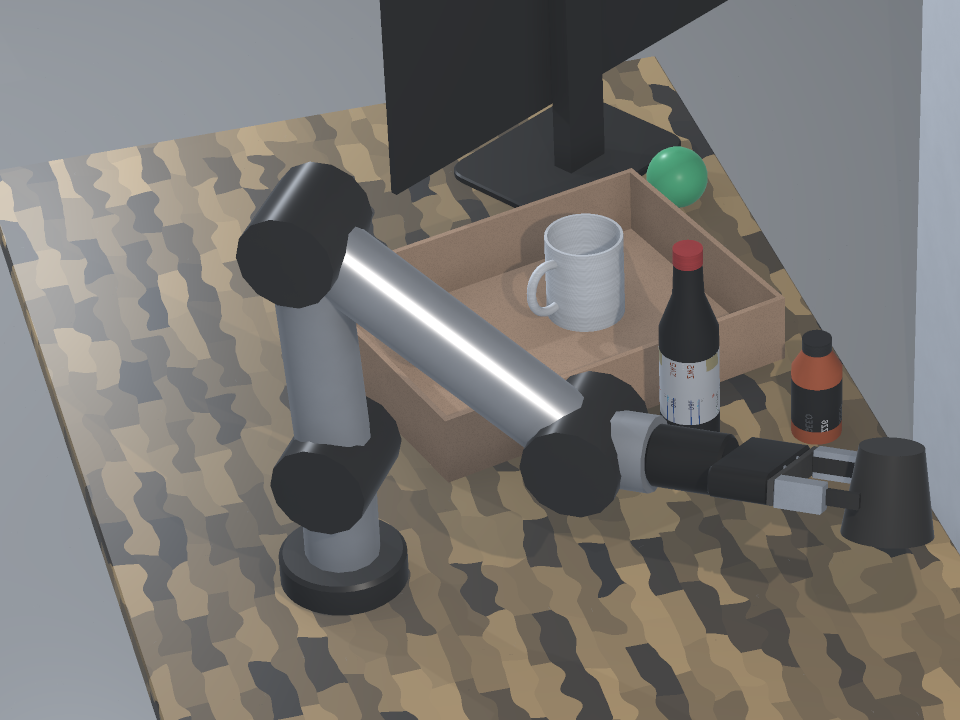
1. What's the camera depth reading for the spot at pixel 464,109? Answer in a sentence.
It's about 14.8 feet away.
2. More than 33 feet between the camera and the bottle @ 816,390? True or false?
False.
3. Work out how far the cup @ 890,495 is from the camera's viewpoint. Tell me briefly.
Depth: 12.4 feet.
